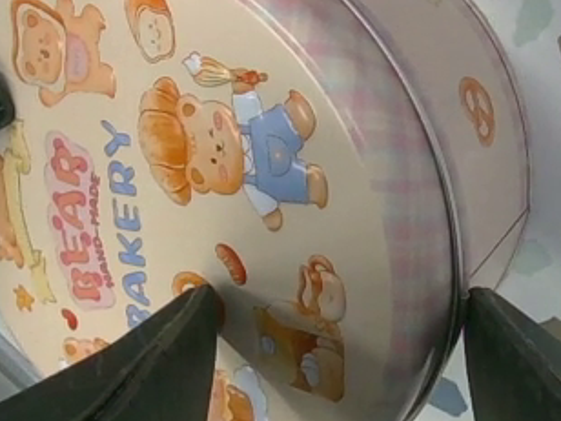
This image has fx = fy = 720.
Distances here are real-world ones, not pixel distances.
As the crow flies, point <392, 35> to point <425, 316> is 2.0 in.
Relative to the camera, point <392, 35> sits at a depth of 5.0 in.
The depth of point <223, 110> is 5.1 in.
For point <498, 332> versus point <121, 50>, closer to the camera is point <498, 332>.
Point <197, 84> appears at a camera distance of 5.2 in.
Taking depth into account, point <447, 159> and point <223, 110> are 1.6 in apart.
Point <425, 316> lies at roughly 5.0 in from the camera.
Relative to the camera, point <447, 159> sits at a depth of 5.0 in.
